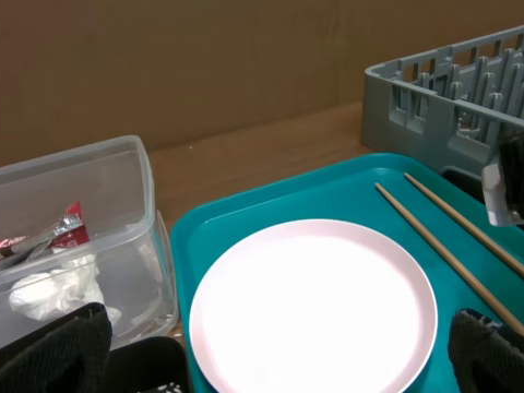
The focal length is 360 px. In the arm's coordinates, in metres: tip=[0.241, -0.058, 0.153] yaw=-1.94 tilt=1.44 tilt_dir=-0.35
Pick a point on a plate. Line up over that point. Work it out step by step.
Plate: pixel (313, 321)
Where the gripper would land: below the image
Offset right in the image ≈ 0.009 m
Offset up in the image ≈ 0.115 m
Image right, in the arm's axes = (cos(yaw), sin(yaw)) = (cos(-1.94), sin(-1.94)) = (-0.361, -0.933)
Image up, in the arm's axes = (-sin(yaw), cos(yaw)) = (0.933, -0.361)
Move = offset right · image right + offset up · image up = 0.009 · (-0.361, -0.933) + 0.115 · (0.933, -0.361) = (0.104, -0.050) m
New position = tip + move = (0.241, -0.058) + (0.104, -0.050) = (0.345, -0.108) m
Distance to move = √(0.104² + (-0.050)²) = 0.115 m
Lined up to begin with (within 0.02 m)? 0.115 ≥ 0.02, so no
